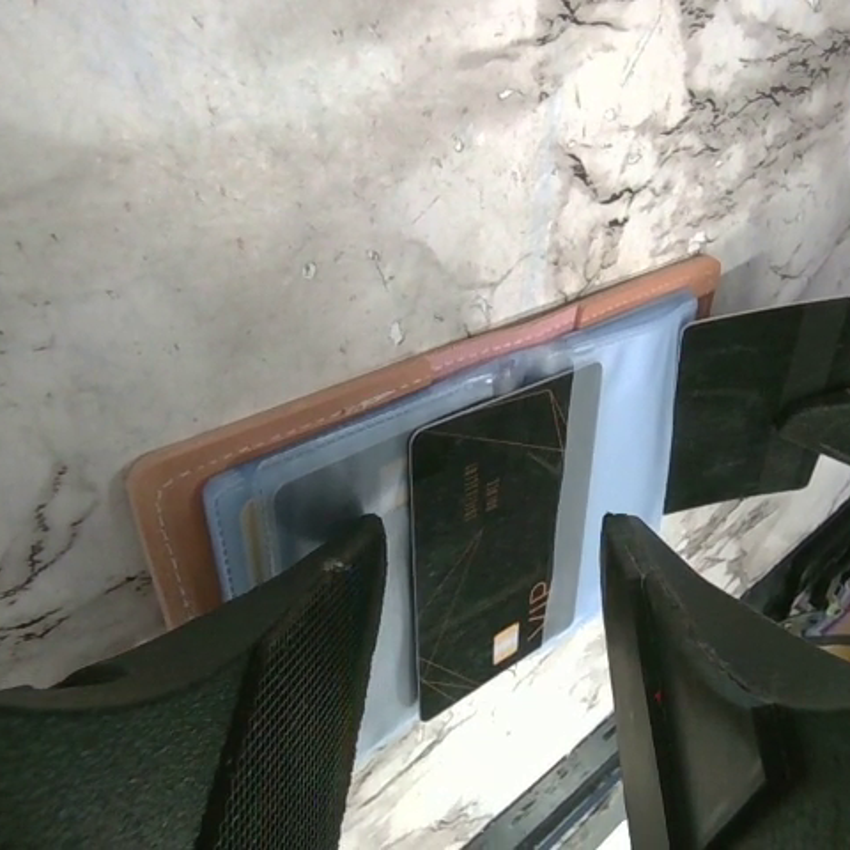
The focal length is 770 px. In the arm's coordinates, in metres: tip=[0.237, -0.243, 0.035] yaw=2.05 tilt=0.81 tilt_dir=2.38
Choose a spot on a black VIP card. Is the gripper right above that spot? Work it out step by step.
Black VIP card: pixel (482, 455)
Going straight down, the gripper lands at: (432, 487)
Gap right in the image ≈ 0.014 m
Gap up in the image ≈ 0.001 m
Image right, in the arm's axes = (cos(yaw), sin(yaw)) = (cos(2.05), sin(2.05)) = (-0.461, 0.887)
Image up, in the arm's axes = (-sin(yaw), cos(yaw)) = (-0.887, -0.461)
Move = gap right * image right + gap up * image up = 0.014 * (-0.461, 0.887) + 0.001 * (-0.887, -0.461) = (-0.007, 0.012) m
Target = tip + move = (0.237, -0.243) + (-0.007, 0.012) = (0.230, -0.231) m
Length of the move = sqrt((-0.007)^2 + 0.012^2) = 0.014 m
Lined up (within 0.02 m)? 0.014 < 0.02, so yes
